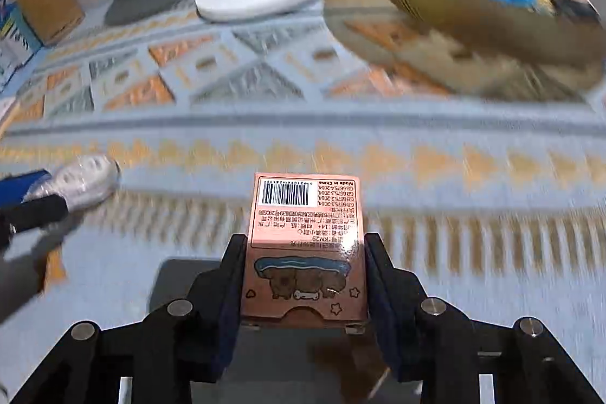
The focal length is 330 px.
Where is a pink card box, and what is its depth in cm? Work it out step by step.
Pixel: (304, 251)
Endpoints: (246, 249), (363, 251)
Size in pixels = sqrt((363 - 246)**2 + (251 - 249)**2) = 117 px
Actual size ~ 3.9 cm
Distance = focal length * actual size / size in pixels = 330 * 3.9 / 117 = 11.0 cm
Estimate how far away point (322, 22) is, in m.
0.264
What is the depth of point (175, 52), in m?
0.286
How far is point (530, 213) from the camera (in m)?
0.132
